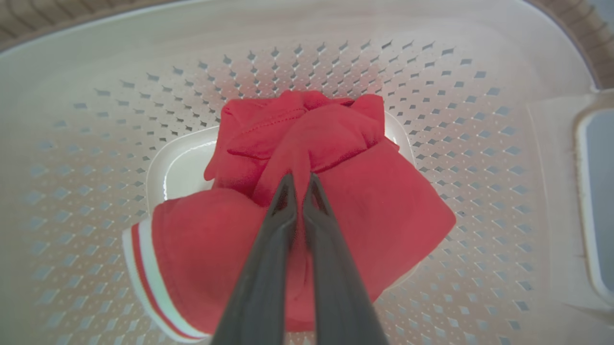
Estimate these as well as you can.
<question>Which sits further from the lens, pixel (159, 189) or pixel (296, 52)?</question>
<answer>Pixel (159, 189) is more distant.</answer>
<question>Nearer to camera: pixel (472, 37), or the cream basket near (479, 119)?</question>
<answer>The nearer one is pixel (472, 37).</answer>
